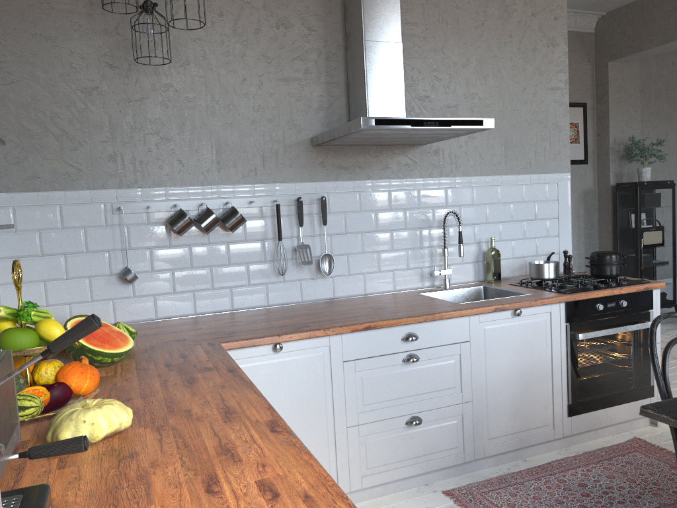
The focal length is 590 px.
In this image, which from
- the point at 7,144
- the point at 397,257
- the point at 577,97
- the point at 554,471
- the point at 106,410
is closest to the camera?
the point at 106,410

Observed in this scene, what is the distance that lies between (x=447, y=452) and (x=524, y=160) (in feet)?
6.44

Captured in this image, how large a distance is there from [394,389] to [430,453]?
39 centimetres

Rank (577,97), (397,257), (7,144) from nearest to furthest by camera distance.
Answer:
(7,144) → (397,257) → (577,97)

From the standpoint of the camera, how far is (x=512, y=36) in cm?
373

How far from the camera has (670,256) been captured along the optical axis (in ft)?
20.6

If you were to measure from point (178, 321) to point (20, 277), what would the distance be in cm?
125

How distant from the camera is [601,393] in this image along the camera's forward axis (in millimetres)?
3194

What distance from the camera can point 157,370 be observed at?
1991 millimetres

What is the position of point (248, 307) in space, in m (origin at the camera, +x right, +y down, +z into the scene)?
(-0.62, 0.29, 3.14)

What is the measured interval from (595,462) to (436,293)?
121cm

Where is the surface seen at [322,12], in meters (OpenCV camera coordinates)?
(-0.23, -1.33, 3.24)

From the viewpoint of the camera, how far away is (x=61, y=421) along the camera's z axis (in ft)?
4.40

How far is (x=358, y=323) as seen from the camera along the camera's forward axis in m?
2.60

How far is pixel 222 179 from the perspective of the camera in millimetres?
3080

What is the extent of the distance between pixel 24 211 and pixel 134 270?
1.80ft

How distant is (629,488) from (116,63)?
10.4ft

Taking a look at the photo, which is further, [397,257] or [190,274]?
[397,257]

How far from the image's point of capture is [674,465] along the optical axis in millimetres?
2908

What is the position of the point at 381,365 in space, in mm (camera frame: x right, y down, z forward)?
(82, 509, 2674)

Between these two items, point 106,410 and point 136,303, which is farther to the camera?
point 136,303

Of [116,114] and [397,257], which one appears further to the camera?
[397,257]

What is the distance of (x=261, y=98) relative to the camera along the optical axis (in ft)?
10.3
